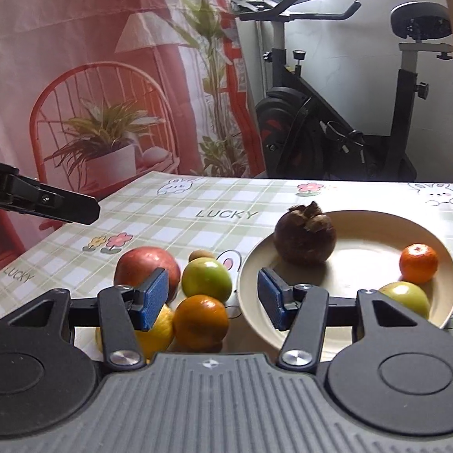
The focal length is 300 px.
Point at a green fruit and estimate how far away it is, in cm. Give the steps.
Pixel: (204, 276)
Edge pixels: (182, 274), (231, 282)
Apparent size = sqrt((231 - 182)^2 + (282 - 274)^2) = 50 px
Physical size: about 4.4 cm
Depth = focal length * physical size / apparent size = 300 * 4.4 / 50 = 26.4 cm
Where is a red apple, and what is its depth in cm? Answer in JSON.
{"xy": [139, 262], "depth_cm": 25.1}
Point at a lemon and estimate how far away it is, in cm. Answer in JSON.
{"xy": [156, 340], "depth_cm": 19.6}
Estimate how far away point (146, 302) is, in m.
0.102
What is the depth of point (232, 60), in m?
1.087
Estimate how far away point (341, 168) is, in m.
1.086
